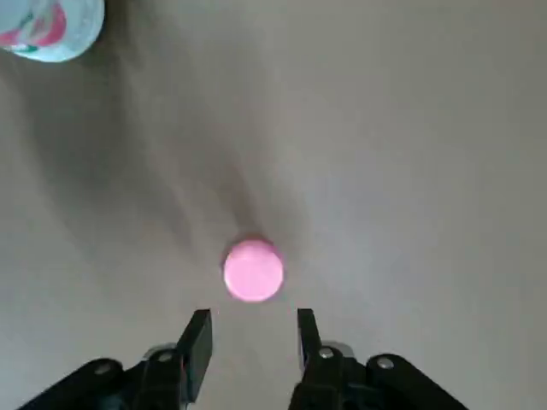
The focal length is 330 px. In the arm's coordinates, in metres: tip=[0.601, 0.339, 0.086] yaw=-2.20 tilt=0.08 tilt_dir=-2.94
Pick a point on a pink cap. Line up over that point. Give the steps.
Pink cap: at (253, 264)
Where the gripper would land: (256, 280)
Offset right in the picture ~ -0.001 m
Offset up in the picture ~ 0.010 m
Picture right, in the arm's axes = (cos(yaw), sin(yaw)) = (cos(-2.20), sin(-2.20)) = (-0.589, -0.808)
Picture up, in the arm's axes = (-sin(yaw), cos(yaw)) = (0.808, -0.589)
Move = offset right * picture right + offset up * picture up = -0.001 * (-0.589, -0.808) + 0.010 * (0.808, -0.589) = (0.009, -0.005) m
Target = tip + move = (0.601, 0.339) + (0.009, -0.005) = (0.610, 0.334) m
Distance to move = sqrt(0.009**2 + (-0.005)**2) = 0.010 m
Lined up already (within 0.02 m)? 0.010 < 0.02, so yes
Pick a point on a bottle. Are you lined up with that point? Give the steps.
Bottle: at (43, 30)
Where the gripper would land: (256, 280)
Offset right in the picture ~ -0.102 m
Offset up in the picture ~ 0.138 m
Picture right, in the arm's axes = (cos(yaw), sin(yaw)) = (cos(-2.20), sin(-2.20)) = (-0.589, -0.808)
Picture up, in the arm's axes = (-sin(yaw), cos(yaw)) = (0.808, -0.589)
Move = offset right * picture right + offset up * picture up = -0.102 * (-0.589, -0.808) + 0.138 * (0.808, -0.589) = (0.172, 0.001) m
Target = tip + move = (0.601, 0.339) + (0.172, 0.001) = (0.773, 0.340) m
Distance to move = sqrt(0.172**2 + 0.001**2) = 0.172 m
Lined up (within 0.02 m)? 0.172 >= 0.02, so no
